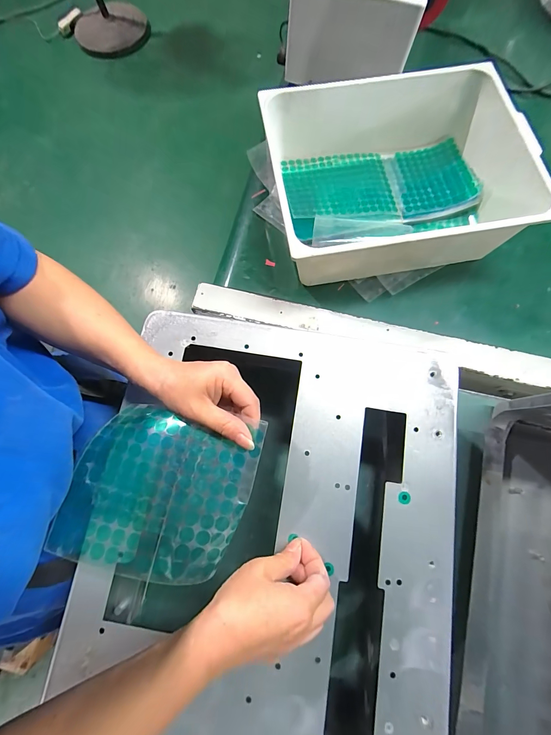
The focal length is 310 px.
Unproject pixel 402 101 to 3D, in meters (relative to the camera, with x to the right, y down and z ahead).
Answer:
(0.201, -0.418, 0.472)

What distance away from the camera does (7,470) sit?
193 millimetres

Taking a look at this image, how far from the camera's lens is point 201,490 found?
0.842 feet

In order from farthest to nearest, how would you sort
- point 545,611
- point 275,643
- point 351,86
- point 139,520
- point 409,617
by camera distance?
point 351,86 → point 545,611 → point 409,617 → point 139,520 → point 275,643

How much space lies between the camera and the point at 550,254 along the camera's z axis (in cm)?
49.3

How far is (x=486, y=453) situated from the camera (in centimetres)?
40.4

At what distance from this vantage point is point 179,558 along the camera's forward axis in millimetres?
246

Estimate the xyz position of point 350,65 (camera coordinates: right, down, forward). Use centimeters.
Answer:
(15.5, -61.7, 61.4)

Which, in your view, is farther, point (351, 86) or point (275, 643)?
point (351, 86)

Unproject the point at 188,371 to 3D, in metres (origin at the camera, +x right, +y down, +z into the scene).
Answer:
(-0.073, 0.004, 0.259)

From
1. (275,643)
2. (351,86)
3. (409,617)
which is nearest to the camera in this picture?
(275,643)

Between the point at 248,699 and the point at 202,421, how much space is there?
0.24 metres

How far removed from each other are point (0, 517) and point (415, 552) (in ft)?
1.07

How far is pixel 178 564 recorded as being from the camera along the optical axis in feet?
0.81

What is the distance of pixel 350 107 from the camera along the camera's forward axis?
0.46 metres

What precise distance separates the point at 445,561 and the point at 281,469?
8.50 inches

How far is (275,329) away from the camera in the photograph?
33.9 cm

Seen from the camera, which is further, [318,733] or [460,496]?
[460,496]

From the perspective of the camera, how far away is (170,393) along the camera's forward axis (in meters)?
0.26

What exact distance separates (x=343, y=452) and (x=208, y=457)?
0.13 m

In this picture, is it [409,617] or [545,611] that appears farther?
[545,611]

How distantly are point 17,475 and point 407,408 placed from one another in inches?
12.80

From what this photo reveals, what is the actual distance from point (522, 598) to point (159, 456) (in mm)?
497
